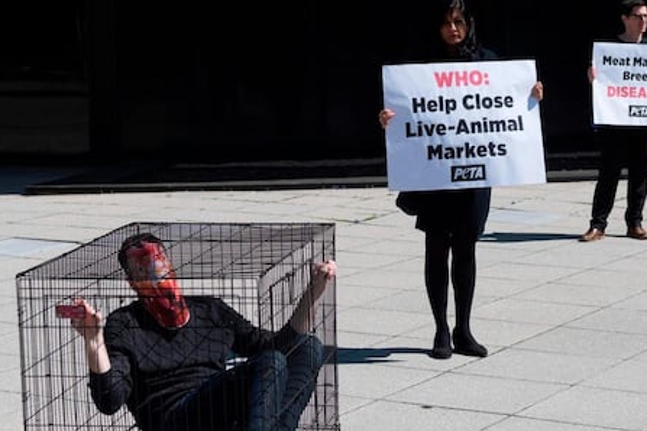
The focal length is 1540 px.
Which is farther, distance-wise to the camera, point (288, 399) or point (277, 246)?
point (277, 246)

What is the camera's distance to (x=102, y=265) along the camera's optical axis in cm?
695

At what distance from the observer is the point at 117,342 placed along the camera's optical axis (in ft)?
19.8

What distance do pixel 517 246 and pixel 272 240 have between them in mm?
6128

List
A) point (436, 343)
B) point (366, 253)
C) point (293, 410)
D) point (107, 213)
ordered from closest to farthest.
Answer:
point (293, 410)
point (436, 343)
point (366, 253)
point (107, 213)

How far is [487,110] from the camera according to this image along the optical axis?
8.65 metres

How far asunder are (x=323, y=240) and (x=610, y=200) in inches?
239

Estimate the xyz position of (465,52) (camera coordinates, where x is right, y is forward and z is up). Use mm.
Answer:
(791, 8543, 909)

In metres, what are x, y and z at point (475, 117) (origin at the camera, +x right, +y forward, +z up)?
(0.85, 8.61, 0.55)

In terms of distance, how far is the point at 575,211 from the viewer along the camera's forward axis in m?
14.3

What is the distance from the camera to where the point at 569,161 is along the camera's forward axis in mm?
17545

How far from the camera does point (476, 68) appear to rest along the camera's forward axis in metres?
8.55

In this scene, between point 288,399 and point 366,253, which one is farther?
point 366,253

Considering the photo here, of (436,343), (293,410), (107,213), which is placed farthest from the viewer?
(107,213)

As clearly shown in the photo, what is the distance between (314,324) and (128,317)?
0.79 meters

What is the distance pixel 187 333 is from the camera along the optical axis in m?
6.17

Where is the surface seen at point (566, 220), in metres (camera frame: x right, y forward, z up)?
(2.19, 13.77, -0.05)

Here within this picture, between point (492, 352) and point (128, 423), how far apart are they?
228 cm

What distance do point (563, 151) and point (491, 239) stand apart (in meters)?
5.71

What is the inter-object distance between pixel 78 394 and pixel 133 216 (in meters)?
6.94

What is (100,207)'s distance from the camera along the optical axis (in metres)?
15.3

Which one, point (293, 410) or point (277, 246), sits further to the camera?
point (277, 246)

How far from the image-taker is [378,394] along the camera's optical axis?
7.62 m
